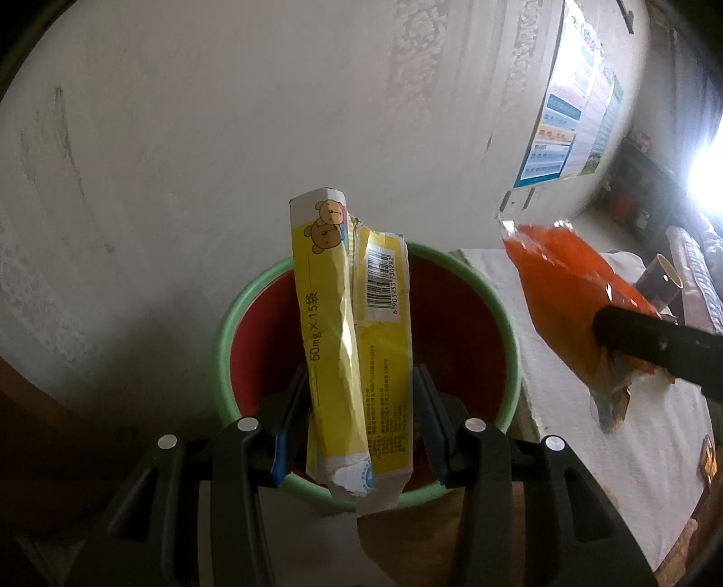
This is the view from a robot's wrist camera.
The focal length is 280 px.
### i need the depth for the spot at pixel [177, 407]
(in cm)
40.5 cm.

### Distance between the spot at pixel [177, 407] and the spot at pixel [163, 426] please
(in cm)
7.9 cm.

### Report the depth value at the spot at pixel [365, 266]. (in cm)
12.2 cm.

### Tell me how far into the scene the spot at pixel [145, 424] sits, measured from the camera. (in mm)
371 mm.

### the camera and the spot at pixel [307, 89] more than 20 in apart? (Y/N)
N.

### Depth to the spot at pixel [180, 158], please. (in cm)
18.3 cm.

